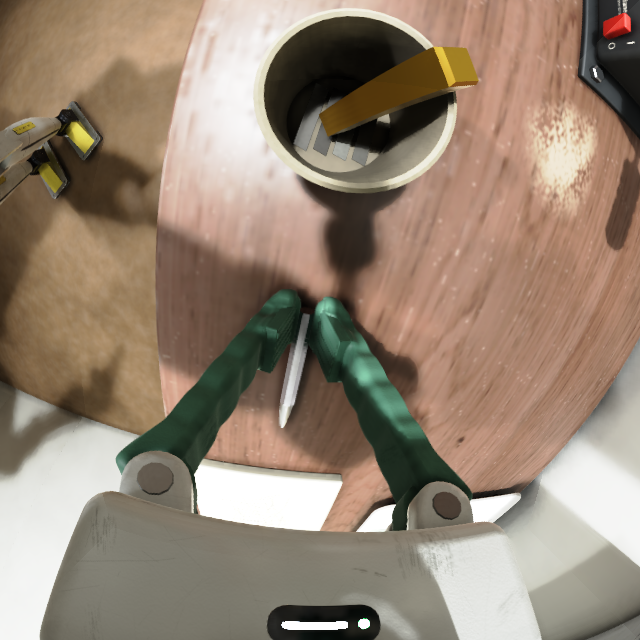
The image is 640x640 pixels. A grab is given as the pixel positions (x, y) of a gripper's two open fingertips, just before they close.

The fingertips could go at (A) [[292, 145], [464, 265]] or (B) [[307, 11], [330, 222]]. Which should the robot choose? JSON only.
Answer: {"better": "B", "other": "finger_hits_object"}

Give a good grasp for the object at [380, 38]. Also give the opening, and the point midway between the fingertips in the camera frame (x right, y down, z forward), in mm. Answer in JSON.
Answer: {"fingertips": [[244, 48], [451, 175]], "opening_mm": 83, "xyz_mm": [11, -69, 81]}

